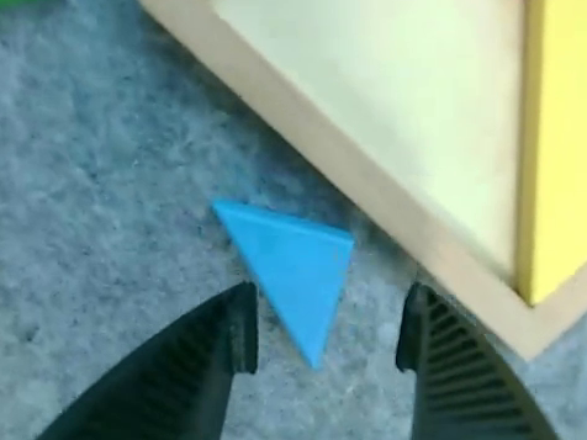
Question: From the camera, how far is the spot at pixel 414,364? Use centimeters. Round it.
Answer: Looks like 11cm.

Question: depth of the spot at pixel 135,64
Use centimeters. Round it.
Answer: Somewhere near 13cm.

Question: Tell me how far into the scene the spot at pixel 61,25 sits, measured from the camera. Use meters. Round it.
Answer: 0.13m.

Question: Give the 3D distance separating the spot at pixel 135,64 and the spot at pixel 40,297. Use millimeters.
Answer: It's about 65mm.

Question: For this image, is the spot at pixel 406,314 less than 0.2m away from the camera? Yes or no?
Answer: Yes

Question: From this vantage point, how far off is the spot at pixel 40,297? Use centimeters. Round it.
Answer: 14cm.

